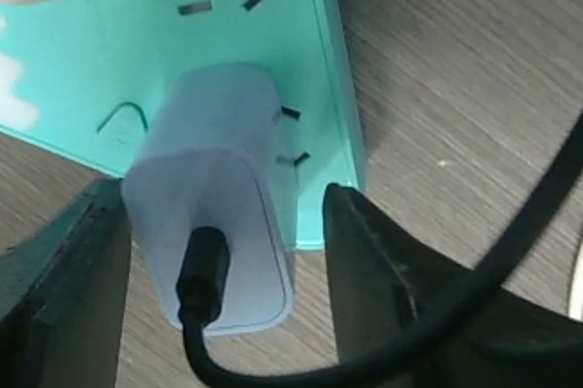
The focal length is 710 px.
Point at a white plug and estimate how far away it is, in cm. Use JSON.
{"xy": [214, 164], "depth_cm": 12.5}
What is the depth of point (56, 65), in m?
0.167
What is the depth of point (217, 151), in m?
0.124
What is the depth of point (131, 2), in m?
0.158
